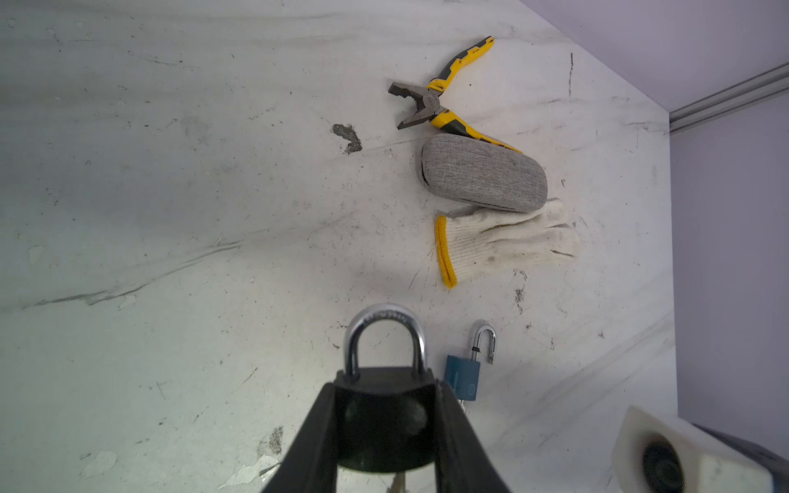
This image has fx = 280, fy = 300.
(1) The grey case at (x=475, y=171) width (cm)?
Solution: around 6.1 centimetres
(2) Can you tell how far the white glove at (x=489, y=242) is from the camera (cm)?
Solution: around 29.5 centimetres
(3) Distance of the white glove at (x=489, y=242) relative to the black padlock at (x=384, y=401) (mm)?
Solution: around 244 millimetres
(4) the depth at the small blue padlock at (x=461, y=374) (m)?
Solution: around 0.267 metres
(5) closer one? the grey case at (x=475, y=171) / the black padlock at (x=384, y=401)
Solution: the black padlock
